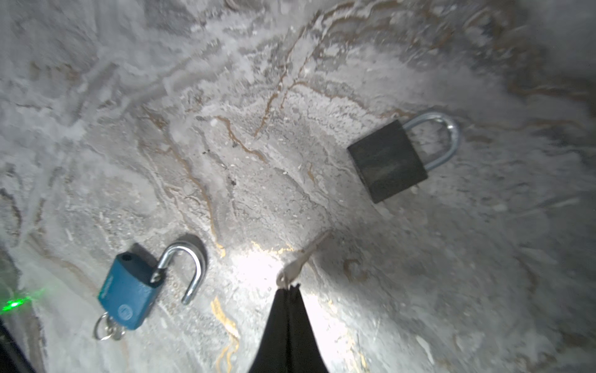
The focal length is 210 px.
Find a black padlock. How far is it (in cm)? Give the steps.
Position in the image: (392, 168)
Edge pixels: (393, 121), (424, 179)
Apparent span = √((424 − 393)² + (179 − 121)²) = 66 px
True span ≈ 3.1 cm
Distance from the camera = focal length × true span ÷ apparent span = 210 × 3.1 ÷ 66 = 9.9 cm
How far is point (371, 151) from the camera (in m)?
0.11
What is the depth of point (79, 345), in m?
0.17
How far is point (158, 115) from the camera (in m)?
0.15
